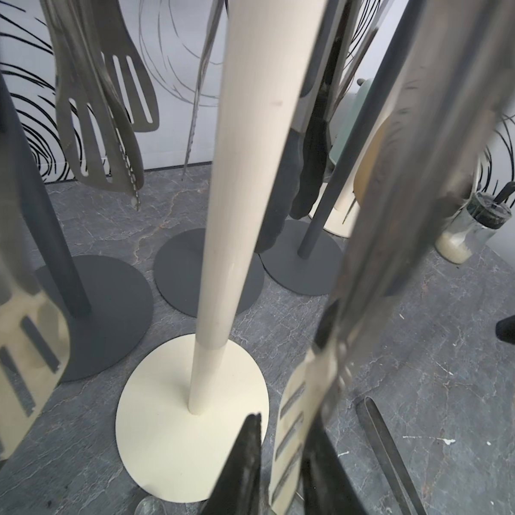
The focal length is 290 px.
Quick one: gripper-relative move to the dark pole at (35, 202), all three components?
16.7 cm to the left, 3.3 cm up, 12.9 cm forward
